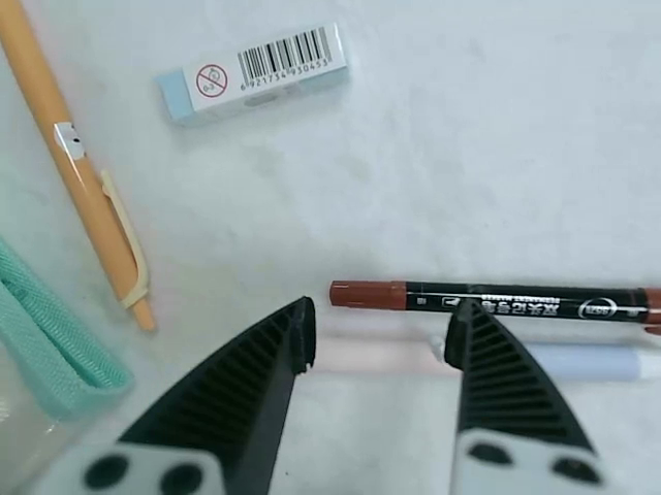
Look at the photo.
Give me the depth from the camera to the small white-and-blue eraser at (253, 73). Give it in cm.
14.3 cm
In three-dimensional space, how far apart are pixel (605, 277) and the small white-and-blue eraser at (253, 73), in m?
0.132 m
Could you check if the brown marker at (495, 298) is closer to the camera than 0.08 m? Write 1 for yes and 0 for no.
0
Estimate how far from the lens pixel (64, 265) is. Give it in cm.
17.4 cm
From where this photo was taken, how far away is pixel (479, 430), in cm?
8.2 cm
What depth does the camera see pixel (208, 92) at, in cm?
14.5 cm
